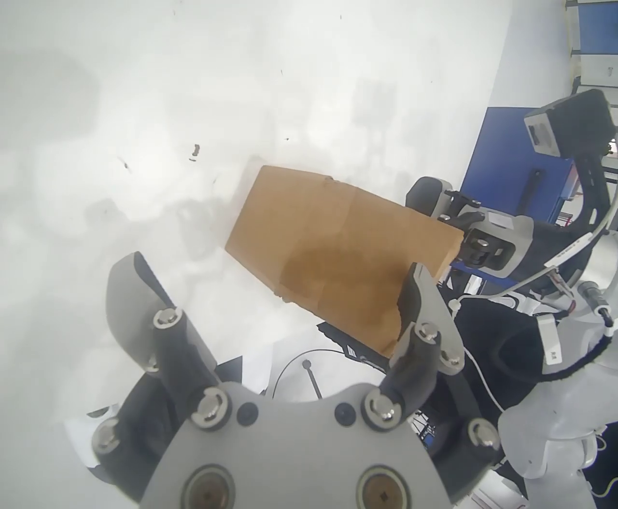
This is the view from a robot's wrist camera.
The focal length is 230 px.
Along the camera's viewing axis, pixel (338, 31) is 19 centimetres out.
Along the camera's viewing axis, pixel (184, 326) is 8 centimetres out.
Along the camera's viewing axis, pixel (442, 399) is 7 centimetres out.
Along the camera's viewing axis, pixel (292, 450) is 5 centimetres out.
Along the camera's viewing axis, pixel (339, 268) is 14 centimetres out.
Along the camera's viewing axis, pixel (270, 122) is 18 centimetres out.
